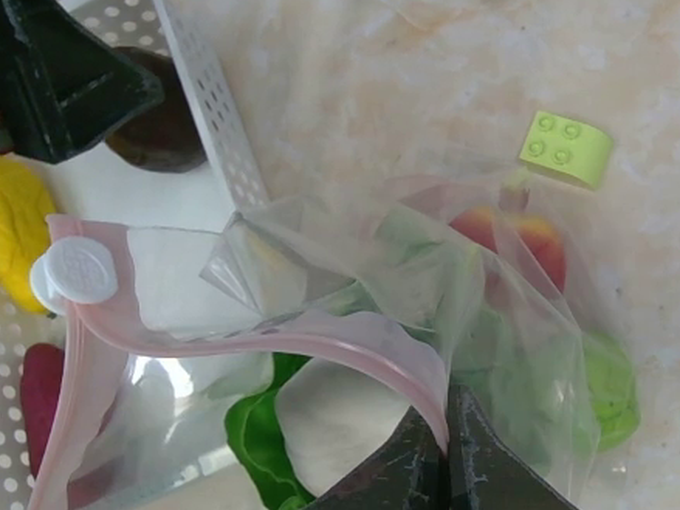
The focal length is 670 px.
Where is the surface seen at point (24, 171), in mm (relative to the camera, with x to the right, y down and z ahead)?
(-213, -56, 511)

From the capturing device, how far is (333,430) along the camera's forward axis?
0.669 ft

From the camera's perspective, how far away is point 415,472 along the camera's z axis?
0.302 ft

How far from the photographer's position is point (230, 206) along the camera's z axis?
15.49 inches

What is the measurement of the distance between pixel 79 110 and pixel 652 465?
34.8 cm

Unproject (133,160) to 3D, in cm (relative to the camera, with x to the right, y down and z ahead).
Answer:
(-12.6, -5.8, 45.5)

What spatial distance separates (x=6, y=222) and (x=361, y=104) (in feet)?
0.799

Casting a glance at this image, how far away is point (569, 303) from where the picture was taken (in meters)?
0.379

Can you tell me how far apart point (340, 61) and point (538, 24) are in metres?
0.134

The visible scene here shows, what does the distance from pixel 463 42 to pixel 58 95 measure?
0.239 meters

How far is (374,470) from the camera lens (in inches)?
3.71

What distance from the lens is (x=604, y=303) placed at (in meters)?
0.372

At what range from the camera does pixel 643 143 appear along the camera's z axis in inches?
15.04

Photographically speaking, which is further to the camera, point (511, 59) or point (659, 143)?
point (511, 59)

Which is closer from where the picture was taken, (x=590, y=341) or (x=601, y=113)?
(x=590, y=341)

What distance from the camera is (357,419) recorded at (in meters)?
0.198

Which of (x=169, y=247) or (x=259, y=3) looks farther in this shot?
(x=259, y=3)

